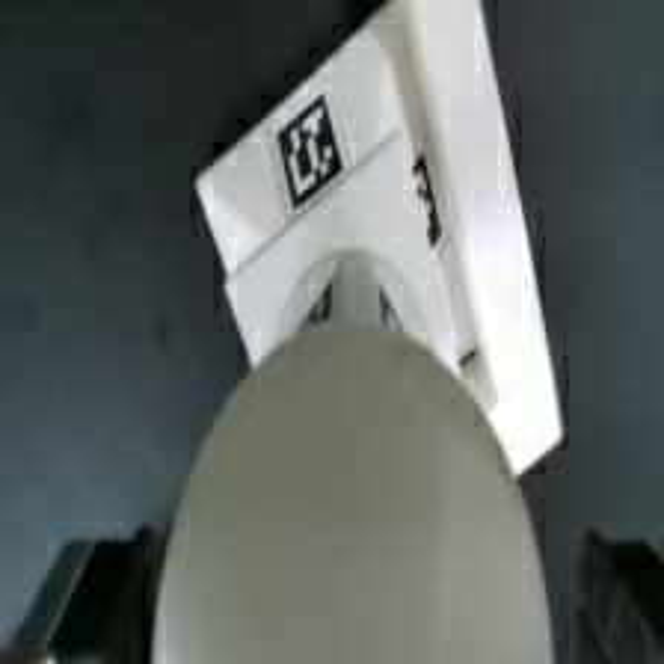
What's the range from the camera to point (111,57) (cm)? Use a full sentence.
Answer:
Point (111,57) lies at roughly 17.9 centimetres from the camera.
